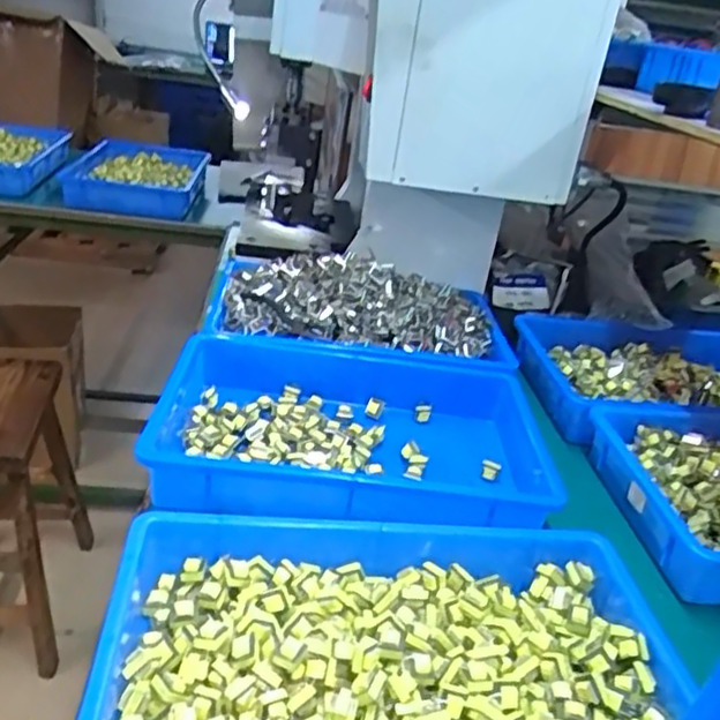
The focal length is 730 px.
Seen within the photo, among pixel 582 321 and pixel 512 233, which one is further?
pixel 512 233

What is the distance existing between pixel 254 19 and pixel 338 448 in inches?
38.74

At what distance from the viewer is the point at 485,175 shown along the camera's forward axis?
845mm

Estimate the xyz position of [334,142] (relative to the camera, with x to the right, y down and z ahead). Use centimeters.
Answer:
(-5.1, -42.5, 143.1)

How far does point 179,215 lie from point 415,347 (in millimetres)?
720

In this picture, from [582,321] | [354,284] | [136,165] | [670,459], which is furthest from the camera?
[136,165]

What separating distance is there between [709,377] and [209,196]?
1.09 m

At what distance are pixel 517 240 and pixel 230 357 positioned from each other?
63.7 centimetres

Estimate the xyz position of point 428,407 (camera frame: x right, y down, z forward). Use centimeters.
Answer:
(7.6, 5.3, 81.0)

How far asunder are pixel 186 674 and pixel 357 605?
0.13 metres

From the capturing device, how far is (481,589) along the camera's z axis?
0.55 meters

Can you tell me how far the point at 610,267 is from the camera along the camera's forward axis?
1133 millimetres

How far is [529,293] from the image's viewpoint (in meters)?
1.00

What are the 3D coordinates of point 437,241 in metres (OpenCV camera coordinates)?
(0.123, -0.187, 1.159)

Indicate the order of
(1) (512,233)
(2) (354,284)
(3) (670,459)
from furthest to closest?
1. (1) (512,233)
2. (2) (354,284)
3. (3) (670,459)

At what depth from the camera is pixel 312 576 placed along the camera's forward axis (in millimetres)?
536

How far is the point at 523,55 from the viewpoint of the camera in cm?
64.9

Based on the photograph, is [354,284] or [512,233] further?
[512,233]

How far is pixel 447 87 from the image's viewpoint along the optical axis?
770 millimetres

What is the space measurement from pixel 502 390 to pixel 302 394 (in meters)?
0.22

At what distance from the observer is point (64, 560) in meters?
1.49

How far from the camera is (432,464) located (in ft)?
2.47
